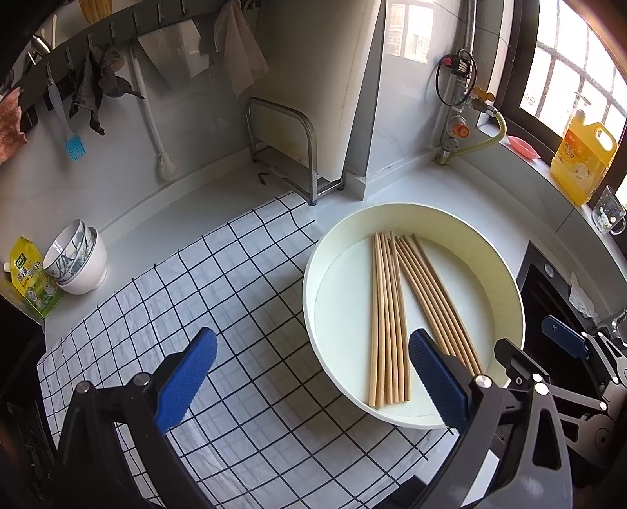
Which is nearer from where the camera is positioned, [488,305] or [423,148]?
[488,305]

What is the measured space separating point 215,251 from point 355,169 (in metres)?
0.284

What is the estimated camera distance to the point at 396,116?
34.6 cm

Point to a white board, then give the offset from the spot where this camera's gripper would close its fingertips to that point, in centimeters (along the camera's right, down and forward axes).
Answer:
(298,157), offset (-2.4, -21.5, 25.2)

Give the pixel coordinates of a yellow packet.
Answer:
[31, 282]

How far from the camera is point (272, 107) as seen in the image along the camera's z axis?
1.100 ft

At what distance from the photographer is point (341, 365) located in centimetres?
25.0

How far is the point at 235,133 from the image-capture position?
1.470 feet

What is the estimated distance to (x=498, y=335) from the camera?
251mm

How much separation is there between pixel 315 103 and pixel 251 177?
243mm

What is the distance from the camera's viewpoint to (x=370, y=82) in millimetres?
272

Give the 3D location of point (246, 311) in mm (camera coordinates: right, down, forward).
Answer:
(-90, 66, 313)

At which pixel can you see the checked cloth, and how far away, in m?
(204, 298), 0.323 m

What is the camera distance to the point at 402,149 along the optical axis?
43.3 centimetres

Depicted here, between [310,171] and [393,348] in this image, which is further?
[310,171]

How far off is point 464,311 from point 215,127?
0.552m

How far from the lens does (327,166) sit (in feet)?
1.124

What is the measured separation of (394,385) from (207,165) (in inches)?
20.48

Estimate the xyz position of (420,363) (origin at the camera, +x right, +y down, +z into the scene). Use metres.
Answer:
(0.049, 0.046, 0.096)

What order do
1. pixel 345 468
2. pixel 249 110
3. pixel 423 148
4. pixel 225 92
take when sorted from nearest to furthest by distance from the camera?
pixel 345 468
pixel 225 92
pixel 249 110
pixel 423 148

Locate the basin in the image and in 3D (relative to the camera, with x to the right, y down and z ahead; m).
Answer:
[310,282], at (-0.003, 0.021, 0.259)
